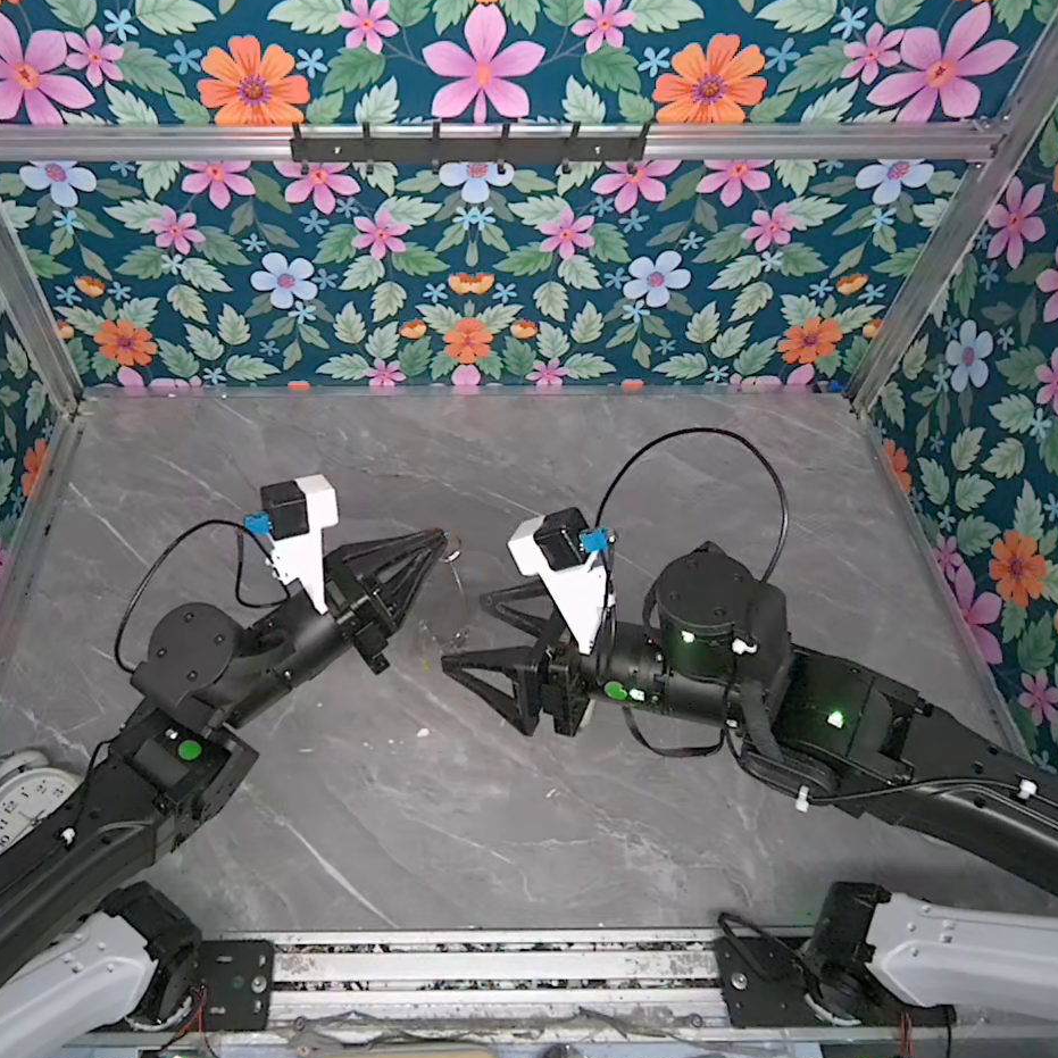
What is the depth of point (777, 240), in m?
1.081
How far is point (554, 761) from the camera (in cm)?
89.0
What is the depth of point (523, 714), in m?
0.565
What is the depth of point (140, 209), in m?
1.035
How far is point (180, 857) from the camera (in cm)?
83.4
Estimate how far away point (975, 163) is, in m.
0.972
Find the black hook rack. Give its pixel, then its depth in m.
(508, 148), 0.940 m
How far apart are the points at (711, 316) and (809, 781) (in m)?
0.818
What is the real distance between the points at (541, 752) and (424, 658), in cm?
36.5
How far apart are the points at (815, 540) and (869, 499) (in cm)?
12.2
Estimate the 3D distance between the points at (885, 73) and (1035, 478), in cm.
48.2
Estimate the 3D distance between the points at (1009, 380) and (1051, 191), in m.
0.209
